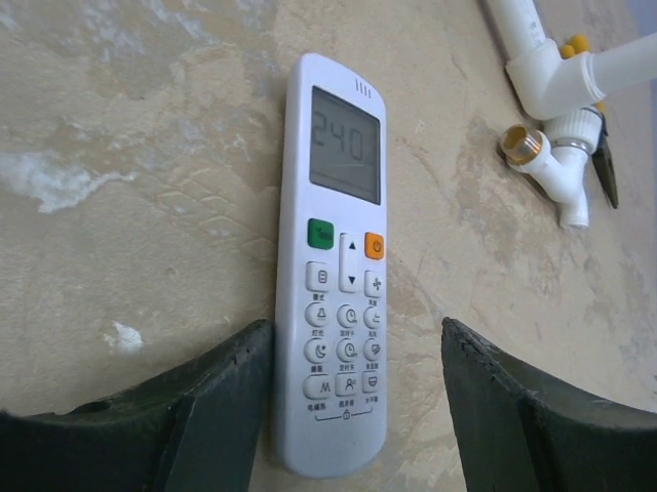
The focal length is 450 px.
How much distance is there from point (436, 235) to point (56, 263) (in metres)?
0.166

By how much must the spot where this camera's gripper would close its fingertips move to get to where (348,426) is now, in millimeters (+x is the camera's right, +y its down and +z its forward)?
(-2, 32, 0)

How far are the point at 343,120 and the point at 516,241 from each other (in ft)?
0.557

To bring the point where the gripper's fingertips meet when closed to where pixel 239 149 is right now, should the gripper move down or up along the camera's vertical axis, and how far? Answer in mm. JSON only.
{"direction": "up", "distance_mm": 62}

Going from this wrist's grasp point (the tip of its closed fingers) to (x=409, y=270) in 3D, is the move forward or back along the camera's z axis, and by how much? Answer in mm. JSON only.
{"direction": "forward", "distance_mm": 61}

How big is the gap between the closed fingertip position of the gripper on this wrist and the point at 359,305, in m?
0.012

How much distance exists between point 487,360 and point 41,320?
110 millimetres

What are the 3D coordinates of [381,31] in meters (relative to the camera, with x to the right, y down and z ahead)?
(0.026, -0.106, 0.219)

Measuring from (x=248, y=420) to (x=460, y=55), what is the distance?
9.54 inches

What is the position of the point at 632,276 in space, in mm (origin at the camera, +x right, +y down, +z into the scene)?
(313, 31, 433)

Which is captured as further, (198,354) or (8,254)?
(198,354)

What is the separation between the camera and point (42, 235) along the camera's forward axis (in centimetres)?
11.9

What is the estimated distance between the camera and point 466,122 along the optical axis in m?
0.261

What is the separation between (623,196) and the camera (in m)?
0.448

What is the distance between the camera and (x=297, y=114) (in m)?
0.154

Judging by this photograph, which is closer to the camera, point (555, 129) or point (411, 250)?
point (411, 250)

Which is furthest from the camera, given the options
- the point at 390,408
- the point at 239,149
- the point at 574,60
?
the point at 574,60

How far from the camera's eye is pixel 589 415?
0.065 metres

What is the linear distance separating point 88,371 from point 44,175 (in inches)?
2.08

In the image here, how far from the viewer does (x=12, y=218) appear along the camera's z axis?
0.379 feet

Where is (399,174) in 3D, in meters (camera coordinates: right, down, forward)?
(0.035, -0.034, 0.214)

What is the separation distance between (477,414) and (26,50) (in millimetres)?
145

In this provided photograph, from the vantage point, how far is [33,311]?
0.116 metres

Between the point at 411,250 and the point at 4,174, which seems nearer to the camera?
the point at 4,174

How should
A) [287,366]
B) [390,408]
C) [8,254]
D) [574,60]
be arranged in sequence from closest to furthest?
[8,254]
[287,366]
[390,408]
[574,60]

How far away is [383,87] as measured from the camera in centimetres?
21.4

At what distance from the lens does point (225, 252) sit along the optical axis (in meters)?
0.151
